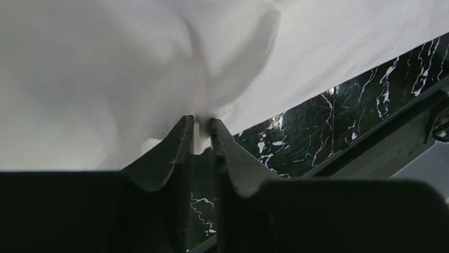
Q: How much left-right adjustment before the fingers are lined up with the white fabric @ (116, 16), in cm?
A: 4.3 cm to the left to line up with the white fabric @ (116, 16).
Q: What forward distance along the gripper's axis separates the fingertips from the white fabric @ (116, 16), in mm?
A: That'd be 40 mm.
